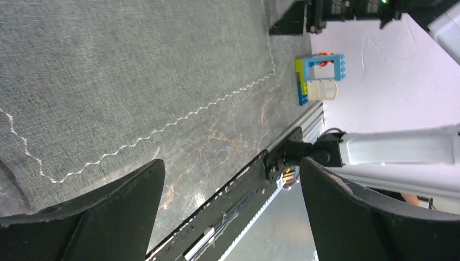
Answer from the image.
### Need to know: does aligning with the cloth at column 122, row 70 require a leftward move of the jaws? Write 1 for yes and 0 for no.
1

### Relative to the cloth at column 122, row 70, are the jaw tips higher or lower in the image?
lower

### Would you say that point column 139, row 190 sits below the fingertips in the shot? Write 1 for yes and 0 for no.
1

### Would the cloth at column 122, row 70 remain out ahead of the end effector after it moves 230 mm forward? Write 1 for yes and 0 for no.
0

